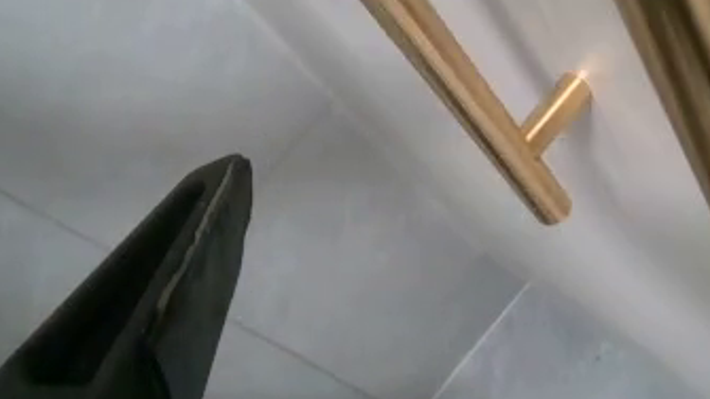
farther from viewpoint the spot at (335, 155) vs the spot at (183, 39) ... The spot at (335, 155)
camera depth of the spot at (429, 370) ... 33 inches
depth of the spot at (121, 160) ... 23 inches
